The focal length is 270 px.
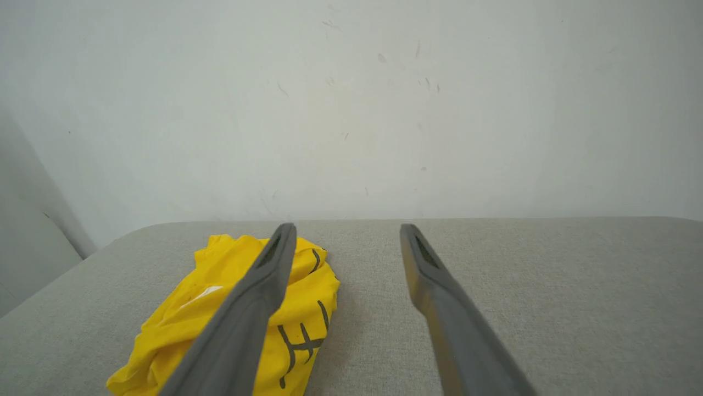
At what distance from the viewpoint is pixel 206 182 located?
2.238 ft

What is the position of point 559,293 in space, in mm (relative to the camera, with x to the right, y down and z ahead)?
(212, 97, 269)

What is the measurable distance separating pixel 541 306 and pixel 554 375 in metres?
0.072

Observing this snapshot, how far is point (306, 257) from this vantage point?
0.324 meters

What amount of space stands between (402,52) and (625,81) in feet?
1.199

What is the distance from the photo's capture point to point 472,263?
0.327m

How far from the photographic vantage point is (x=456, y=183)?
1.820ft

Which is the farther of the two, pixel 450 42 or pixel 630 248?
pixel 450 42

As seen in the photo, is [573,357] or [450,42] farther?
[450,42]

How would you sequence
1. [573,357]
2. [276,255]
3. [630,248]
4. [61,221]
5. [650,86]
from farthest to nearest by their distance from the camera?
[61,221] > [650,86] > [630,248] > [573,357] > [276,255]

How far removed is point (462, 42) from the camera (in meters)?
0.435

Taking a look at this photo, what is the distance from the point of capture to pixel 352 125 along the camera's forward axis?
53.8 centimetres

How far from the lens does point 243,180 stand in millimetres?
655

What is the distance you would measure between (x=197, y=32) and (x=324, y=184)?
38.8 cm

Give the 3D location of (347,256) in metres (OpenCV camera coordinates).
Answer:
(-0.004, 0.081, 0.368)

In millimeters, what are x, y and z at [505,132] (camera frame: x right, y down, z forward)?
(281, -118, 490)

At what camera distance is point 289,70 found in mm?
510

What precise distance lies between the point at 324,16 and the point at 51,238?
1.099 meters

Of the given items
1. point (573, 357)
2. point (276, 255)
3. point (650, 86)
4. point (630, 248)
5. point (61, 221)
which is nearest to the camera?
point (276, 255)

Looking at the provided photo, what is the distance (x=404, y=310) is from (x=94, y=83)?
829mm

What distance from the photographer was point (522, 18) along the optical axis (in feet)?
1.326

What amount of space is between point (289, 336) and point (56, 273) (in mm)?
1120

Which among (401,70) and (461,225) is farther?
(401,70)
